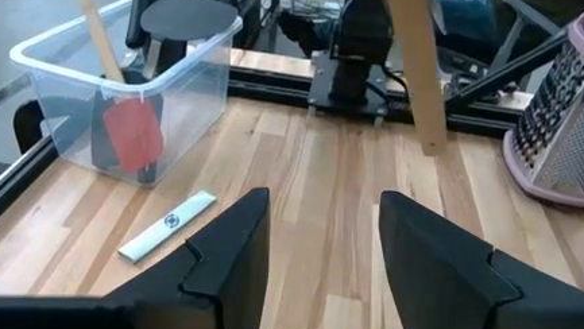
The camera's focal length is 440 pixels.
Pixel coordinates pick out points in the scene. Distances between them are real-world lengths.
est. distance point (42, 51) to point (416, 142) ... 20.4 inches
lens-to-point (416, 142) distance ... 26.2 inches
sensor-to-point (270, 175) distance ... 22.6 inches
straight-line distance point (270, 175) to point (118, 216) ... 7.5 inches
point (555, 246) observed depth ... 20.3 inches
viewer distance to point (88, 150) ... 20.8 inches
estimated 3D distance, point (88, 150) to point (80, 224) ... 3.9 inches
